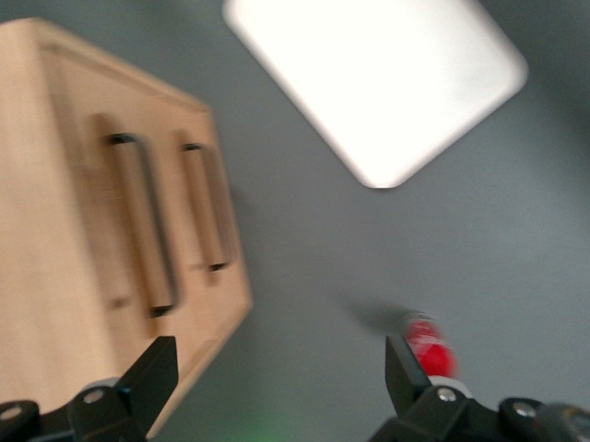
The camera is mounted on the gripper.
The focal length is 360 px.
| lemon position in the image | not in the image |
| the spot at (x=341, y=242) distance from lens | 57.9 cm |
| the cabinet located at (x=83, y=212) depth estimate | 27.0 cm |
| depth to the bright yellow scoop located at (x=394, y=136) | bright yellow scoop not found |
